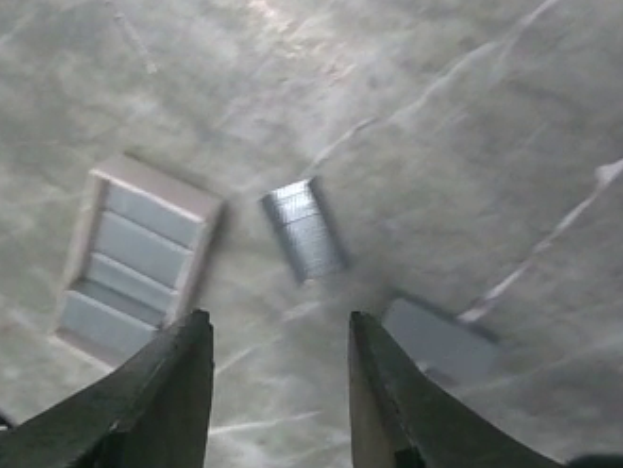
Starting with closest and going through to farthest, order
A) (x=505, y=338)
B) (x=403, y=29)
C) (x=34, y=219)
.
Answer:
(x=403, y=29) → (x=505, y=338) → (x=34, y=219)

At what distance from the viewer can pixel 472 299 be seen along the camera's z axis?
0.573 feet

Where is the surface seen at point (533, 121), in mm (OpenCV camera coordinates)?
(47, -24, 156)

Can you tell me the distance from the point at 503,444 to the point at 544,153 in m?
0.09

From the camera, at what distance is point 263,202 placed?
0.18 meters

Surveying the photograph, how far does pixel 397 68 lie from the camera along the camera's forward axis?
0.16 meters

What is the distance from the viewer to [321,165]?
17.2 cm

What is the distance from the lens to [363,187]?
172 mm

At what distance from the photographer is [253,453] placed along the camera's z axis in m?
0.21

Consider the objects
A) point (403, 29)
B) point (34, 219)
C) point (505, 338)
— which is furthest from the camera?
point (34, 219)

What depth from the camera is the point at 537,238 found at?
0.17m

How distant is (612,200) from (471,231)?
31 millimetres

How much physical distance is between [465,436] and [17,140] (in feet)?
0.49

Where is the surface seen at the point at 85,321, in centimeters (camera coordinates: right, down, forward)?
(-5.8, 2.3, 19.2)

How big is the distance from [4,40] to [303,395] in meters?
0.12

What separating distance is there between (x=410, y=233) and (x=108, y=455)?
0.352ft

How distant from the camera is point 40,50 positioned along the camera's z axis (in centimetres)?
18.0

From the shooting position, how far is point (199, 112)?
175 millimetres

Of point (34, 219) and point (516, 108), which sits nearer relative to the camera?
point (516, 108)

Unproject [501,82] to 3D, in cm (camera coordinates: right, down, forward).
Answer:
(4.0, -3.2, 15.5)

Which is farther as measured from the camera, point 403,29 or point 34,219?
point 34,219

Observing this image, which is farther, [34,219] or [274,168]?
[34,219]

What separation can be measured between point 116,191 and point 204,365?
0.207 ft
